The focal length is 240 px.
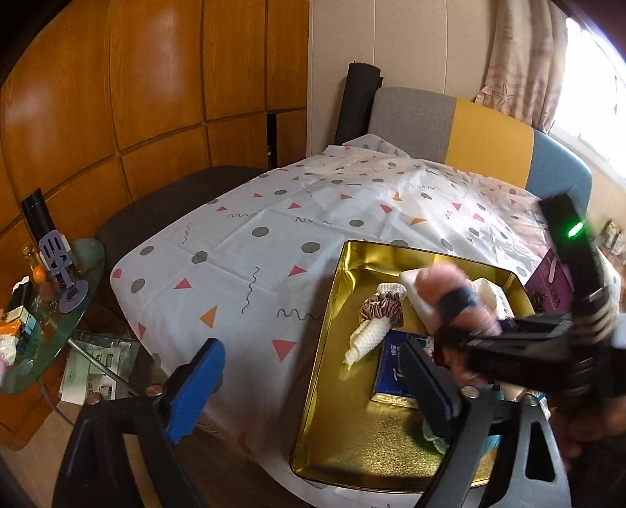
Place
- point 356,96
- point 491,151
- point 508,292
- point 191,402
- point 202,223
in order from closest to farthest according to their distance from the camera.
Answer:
point 191,402 < point 508,292 < point 202,223 < point 491,151 < point 356,96

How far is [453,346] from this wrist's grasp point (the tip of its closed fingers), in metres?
0.119

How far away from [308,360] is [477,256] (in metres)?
0.365

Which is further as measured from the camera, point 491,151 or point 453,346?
point 491,151

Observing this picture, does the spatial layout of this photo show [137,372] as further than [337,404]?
Yes

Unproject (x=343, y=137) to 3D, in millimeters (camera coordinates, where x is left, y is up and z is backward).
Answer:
(-165, 695, -1081)

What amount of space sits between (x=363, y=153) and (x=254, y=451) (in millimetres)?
960

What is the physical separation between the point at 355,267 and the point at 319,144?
4.383 ft

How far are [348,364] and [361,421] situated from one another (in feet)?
0.191

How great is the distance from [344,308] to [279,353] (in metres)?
0.099

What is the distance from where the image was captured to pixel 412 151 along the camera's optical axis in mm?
873

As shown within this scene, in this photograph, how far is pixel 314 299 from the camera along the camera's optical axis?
0.995ft

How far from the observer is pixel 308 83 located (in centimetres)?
115.2

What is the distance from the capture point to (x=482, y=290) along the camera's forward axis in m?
0.261

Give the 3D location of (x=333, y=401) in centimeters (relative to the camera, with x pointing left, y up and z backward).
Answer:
(-2.1, -12.1, -20.4)

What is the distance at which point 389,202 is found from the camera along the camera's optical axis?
1.674 feet

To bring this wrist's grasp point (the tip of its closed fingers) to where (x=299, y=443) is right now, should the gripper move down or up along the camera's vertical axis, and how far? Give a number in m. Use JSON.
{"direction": "down", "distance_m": 0.087}

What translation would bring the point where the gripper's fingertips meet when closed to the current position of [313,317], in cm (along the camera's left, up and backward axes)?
(-0.3, -1.8, -15.0)

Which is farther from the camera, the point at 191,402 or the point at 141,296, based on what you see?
the point at 141,296

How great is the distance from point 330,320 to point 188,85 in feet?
3.150

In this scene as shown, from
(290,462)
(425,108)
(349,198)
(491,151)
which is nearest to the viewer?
(290,462)

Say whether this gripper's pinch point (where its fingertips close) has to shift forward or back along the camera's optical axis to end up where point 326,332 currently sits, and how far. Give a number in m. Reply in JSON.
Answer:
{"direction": "forward", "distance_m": 0.093}

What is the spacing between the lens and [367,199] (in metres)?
0.503

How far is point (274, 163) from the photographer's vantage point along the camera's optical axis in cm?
123.6

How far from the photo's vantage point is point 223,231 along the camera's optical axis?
0.432m

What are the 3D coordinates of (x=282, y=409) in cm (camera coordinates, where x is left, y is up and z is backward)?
(2.7, -12.8, -19.9)

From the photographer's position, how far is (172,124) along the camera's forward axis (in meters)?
0.647
